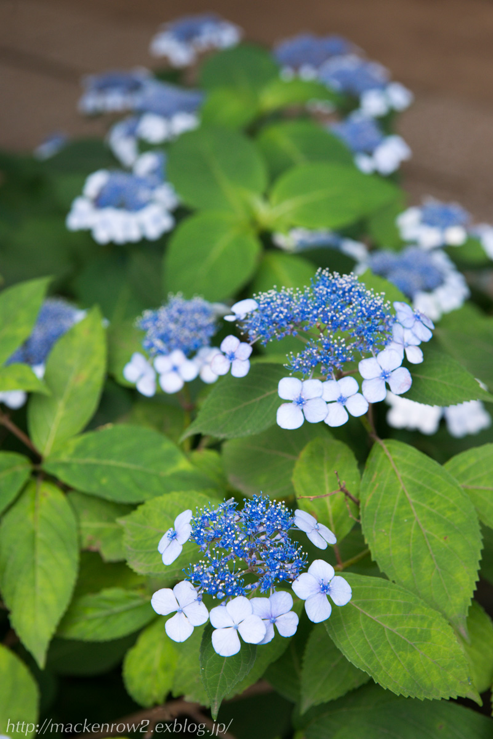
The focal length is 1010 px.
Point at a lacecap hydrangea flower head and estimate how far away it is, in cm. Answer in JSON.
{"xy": [336, 345], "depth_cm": 44.2}
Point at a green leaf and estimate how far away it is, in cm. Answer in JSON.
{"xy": [421, 527], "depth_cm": 44.0}
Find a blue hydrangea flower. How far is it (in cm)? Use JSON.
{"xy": [126, 203], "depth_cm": 75.3}
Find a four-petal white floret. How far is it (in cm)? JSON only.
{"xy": [321, 590], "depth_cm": 40.4}
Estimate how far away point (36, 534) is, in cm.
52.2
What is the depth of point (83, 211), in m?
0.748
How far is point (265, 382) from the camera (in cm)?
46.3
